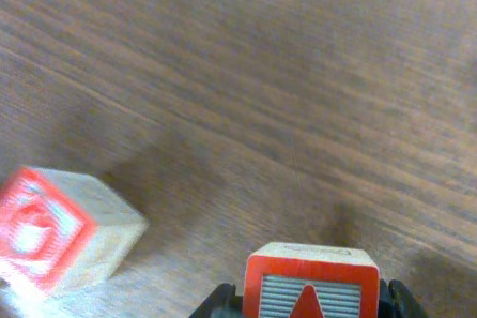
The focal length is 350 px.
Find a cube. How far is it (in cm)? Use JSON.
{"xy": [59, 230], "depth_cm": 10.7}
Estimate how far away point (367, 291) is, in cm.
7.5
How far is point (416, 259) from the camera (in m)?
0.123
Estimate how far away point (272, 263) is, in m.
0.076
